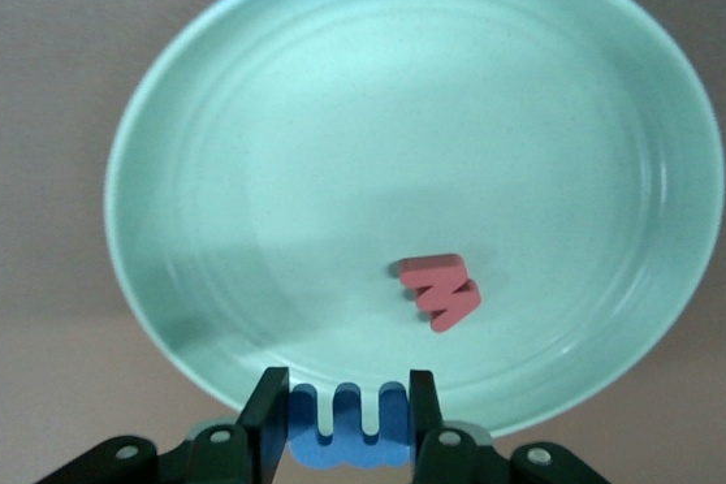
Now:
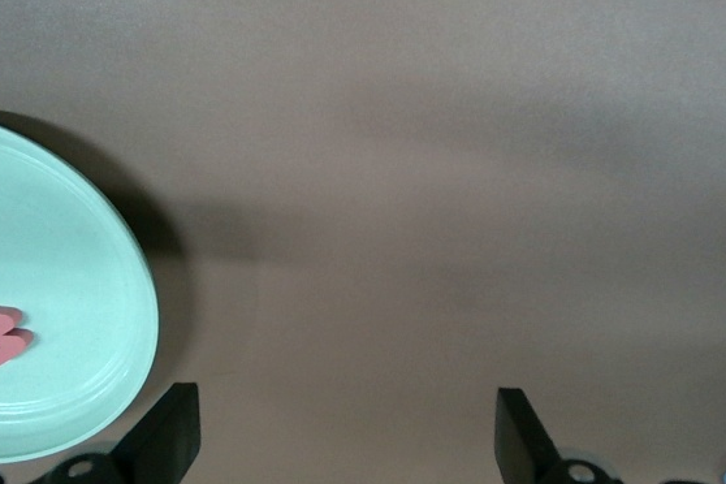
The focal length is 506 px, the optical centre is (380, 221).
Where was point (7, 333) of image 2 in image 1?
[458, 289]
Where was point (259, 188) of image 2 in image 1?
out of view
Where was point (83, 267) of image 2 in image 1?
[554, 174]
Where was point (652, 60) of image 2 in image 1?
out of view
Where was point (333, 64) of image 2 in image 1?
out of view
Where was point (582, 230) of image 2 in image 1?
out of view
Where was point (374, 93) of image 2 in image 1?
out of view
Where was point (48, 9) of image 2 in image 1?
out of view
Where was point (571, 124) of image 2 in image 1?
out of view
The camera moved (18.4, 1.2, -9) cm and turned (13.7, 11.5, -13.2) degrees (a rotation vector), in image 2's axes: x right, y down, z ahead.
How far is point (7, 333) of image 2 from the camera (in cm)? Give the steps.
In image 1: (458, 289)
Lens distortion: small
With the camera's turn undone = (458, 289) rotated by (-13.7, -11.5, 13.2) degrees = (325, 422)
Parallax in x = 325 - 7 = 318 px
Pixels from centre = 325 - 380 = -55 px
Depth = (focal length * move right - pixels from centre * move ahead) / parallax = (506 * 18.4 - (-55) * (-9)) / 318 = (9310.4 - 495) / 318 = 8815.4 / 318 = 27.7 cm
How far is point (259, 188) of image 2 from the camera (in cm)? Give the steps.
In image 1: out of view, so can't triangulate
Depth: about 27.2 cm
